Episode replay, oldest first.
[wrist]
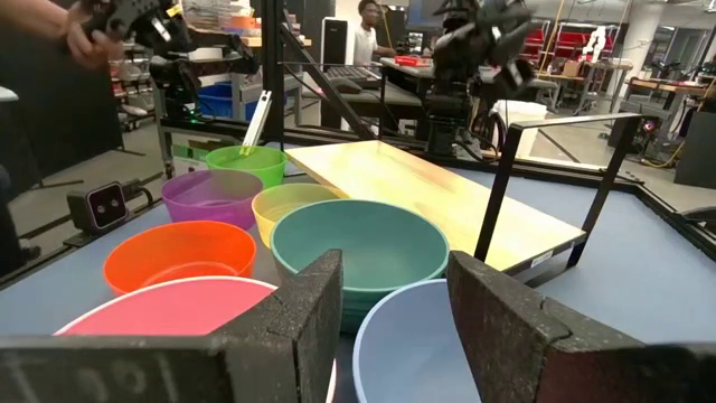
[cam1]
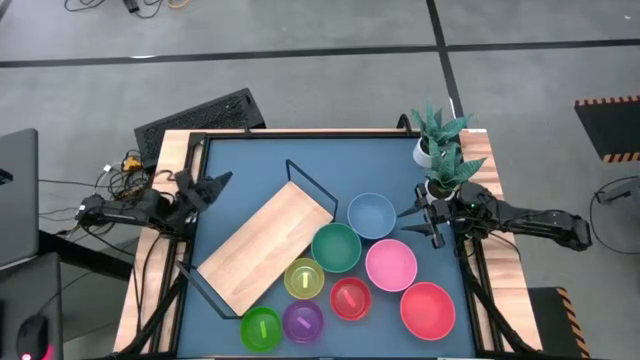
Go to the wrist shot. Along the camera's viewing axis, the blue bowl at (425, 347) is 0.280 m out.
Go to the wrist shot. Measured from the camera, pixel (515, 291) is 0.075 m away.
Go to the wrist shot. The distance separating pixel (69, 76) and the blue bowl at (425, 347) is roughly 3.450 m.
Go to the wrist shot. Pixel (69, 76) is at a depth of 2.667 m.
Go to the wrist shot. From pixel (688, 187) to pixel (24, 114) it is 5.058 m.
